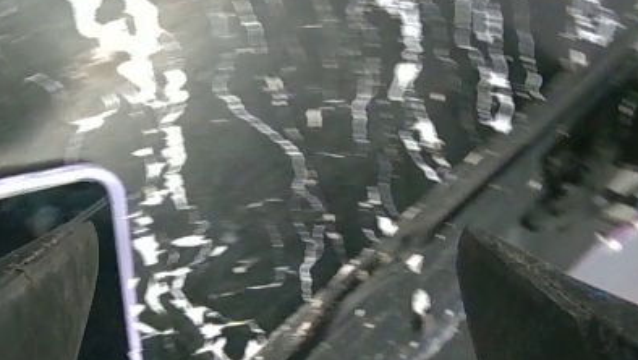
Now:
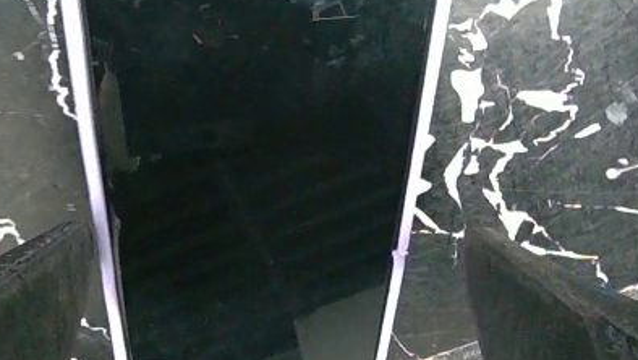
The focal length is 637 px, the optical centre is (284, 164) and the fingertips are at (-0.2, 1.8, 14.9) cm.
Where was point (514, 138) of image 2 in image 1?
[180, 266]
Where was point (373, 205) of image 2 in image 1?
[110, 327]
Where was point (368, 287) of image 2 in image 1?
out of view
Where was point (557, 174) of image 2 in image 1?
[212, 279]
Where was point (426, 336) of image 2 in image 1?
out of view
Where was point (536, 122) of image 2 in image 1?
[190, 254]
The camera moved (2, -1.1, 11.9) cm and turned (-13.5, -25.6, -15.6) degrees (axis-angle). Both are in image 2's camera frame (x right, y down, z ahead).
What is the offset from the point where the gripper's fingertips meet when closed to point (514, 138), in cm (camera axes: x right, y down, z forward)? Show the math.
Match in image 1: (180, 266)
Lens distortion: too large to triangulate
Depth ~ 15.9 cm
Right of the camera = (x - centre x) * depth / focal length = (514 - 284) * 15.9 / 637 = 5.7 cm
Down from the camera = (y - centre y) * depth / focal length = (138 - 164) * 15.9 / 637 = -0.6 cm
From the fingertips = (right, down, depth) - fingertips = (5.7, -0.6, 15.9) - (-0.2, 1.8, 14.9) = (5.9, -2.4, 1.0) cm
Between the fingers? no
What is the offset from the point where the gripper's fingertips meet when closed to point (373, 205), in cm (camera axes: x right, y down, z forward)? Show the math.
Match in image 1: (110, 327)
Lens distortion: too large to triangulate
Depth ~ 15.3 cm
Right of the camera = (x - centre x) * depth / focal length = (373 - 284) * 15.3 / 637 = 2.1 cm
Down from the camera = (y - centre y) * depth / focal length = (205 - 164) * 15.3 / 637 = 1.0 cm
From the fingertips = (right, down, depth) - fingertips = (2.1, 1.0, 15.3) - (-0.2, 1.8, 14.9) = (2.3, -0.8, 0.4) cm
Between the fingers? maybe
